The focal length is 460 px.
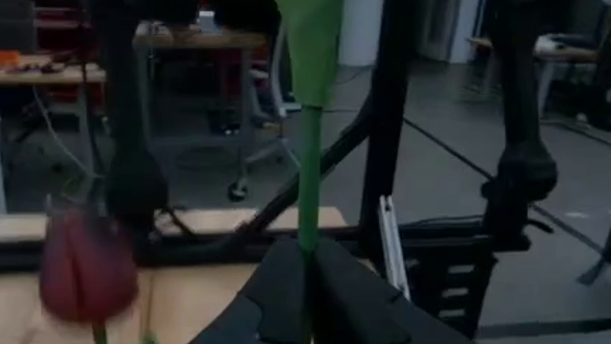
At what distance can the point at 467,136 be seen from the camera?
408.0cm

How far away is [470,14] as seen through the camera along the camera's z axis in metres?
5.878

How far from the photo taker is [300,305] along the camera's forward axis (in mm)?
72

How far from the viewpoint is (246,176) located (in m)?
3.069

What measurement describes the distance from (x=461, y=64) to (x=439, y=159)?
291.6cm

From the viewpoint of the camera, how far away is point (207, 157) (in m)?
3.361

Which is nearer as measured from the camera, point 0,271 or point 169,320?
point 169,320

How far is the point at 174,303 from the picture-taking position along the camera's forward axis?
0.595m

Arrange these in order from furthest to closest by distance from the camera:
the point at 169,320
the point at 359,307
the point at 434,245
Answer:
1. the point at 434,245
2. the point at 169,320
3. the point at 359,307

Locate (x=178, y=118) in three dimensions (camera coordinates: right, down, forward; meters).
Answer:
(-0.911, -0.384, 3.226)

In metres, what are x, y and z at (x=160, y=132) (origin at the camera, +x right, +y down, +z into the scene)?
(-1.000, -0.271, 3.082)

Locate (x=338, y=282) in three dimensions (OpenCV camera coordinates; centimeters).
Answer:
(0.6, 2.0, 8.2)

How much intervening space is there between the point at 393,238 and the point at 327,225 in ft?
0.455

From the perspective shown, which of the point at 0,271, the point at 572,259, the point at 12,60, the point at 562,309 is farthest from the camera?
the point at 12,60

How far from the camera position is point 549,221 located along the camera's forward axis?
270.2 cm

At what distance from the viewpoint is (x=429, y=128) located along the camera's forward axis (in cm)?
426.0

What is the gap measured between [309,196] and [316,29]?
36 millimetres

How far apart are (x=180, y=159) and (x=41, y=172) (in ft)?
3.141

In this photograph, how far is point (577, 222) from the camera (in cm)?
275.9

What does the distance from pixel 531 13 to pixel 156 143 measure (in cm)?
277.9

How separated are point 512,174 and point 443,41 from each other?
5827mm
